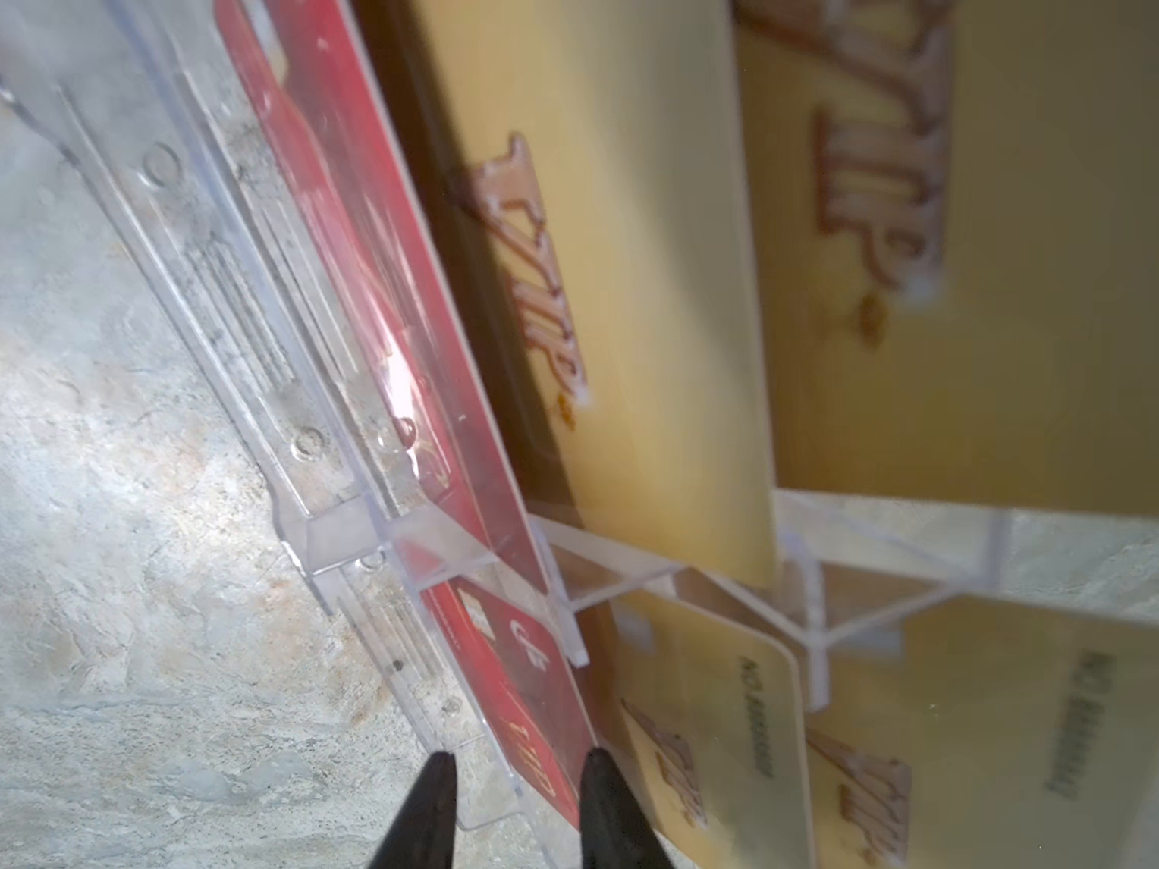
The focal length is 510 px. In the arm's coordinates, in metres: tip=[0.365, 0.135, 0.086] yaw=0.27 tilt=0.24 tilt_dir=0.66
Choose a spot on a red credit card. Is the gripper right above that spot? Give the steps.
Red credit card: pixel (395, 270)
Where the gripper would land: (452, 574)
Gap right in the picture ≈ -0.012 m
Gap up in the picture ≈ 0.082 m
Picture right, in the arm's axes = (cos(yaw), sin(yaw)) = (cos(0.27), sin(0.27)) = (0.964, 0.267)
Picture up, in the arm's axes = (-sin(yaw), cos(yaw)) = (-0.267, 0.964)
Move = gap right * picture right + gap up * picture up = -0.012 * (0.964, 0.267) + 0.082 * (-0.267, 0.964) = (-0.033, 0.076) m
New position = tip + move = (0.365, 0.135) + (-0.033, 0.076) = (0.332, 0.211) m
Length of the move = sqrt((-0.033)^2 + 0.076^2) = 0.083 m
Lined up (within 0.02 m)? 0.083 >= 0.02, so no
